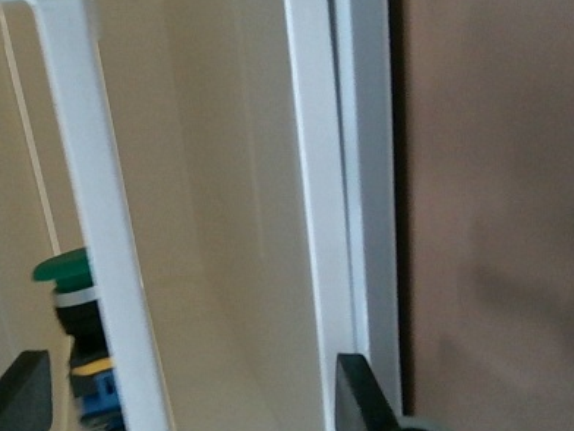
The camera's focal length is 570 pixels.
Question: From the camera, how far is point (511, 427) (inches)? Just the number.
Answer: 6.0

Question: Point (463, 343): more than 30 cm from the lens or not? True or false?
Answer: false

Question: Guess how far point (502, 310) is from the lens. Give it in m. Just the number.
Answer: 0.145

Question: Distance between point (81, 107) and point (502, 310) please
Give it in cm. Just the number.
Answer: 11.5

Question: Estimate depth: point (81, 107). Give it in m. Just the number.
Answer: 0.137

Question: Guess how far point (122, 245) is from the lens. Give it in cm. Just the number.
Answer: 15.2

